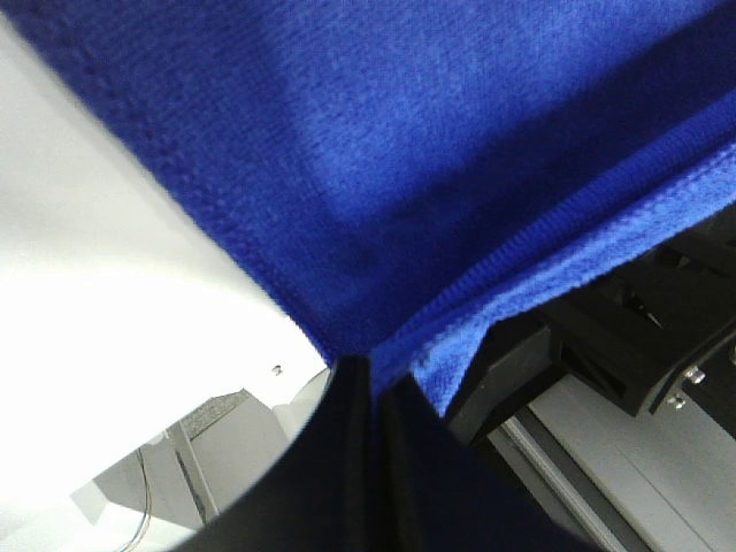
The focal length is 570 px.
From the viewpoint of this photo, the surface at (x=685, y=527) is 34.9 centimeters away.
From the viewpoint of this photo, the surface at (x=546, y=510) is 38.7 centimeters away.
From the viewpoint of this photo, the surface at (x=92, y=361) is 11.3 centimeters away.
